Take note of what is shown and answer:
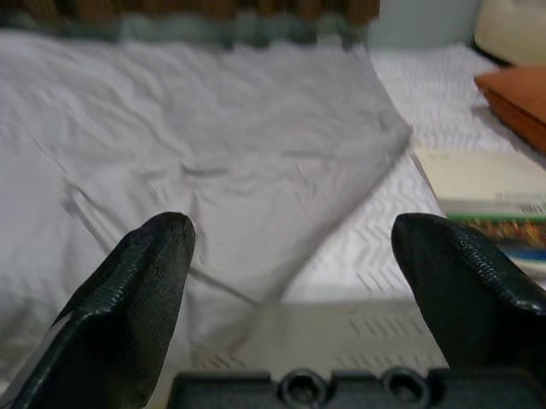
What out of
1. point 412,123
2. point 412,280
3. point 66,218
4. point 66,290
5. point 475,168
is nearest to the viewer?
point 412,280

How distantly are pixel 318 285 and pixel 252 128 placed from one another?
38.0cm

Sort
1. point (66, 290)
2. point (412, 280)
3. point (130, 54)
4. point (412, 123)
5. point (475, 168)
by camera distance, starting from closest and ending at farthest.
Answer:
point (412, 280), point (66, 290), point (475, 168), point (412, 123), point (130, 54)

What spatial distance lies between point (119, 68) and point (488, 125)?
893 millimetres

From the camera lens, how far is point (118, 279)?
0.064 meters

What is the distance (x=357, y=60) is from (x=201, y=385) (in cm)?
104.8

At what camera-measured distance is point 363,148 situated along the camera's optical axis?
1.921 feet

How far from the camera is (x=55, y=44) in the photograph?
3.300 feet

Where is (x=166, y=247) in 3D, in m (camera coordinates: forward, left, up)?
(0.079, 0.024, -0.011)

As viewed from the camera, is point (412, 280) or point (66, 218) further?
point (66, 218)

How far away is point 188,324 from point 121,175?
0.220 m

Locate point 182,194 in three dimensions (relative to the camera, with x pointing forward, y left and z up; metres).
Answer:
(0.466, 0.122, 0.009)

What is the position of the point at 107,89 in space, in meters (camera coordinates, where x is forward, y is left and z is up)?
(0.814, 0.393, 0.265)

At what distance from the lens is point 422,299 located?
88 mm

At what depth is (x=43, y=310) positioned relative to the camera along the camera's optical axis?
38.7cm

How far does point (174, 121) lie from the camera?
703 millimetres

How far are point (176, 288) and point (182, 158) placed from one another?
20.88 inches

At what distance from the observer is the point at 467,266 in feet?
0.225

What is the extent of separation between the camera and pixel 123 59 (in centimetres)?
95.8

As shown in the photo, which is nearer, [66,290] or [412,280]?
[412,280]

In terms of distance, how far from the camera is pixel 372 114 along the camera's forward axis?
726 millimetres

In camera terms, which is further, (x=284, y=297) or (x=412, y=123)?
(x=412, y=123)

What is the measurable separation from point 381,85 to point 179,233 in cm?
87.2
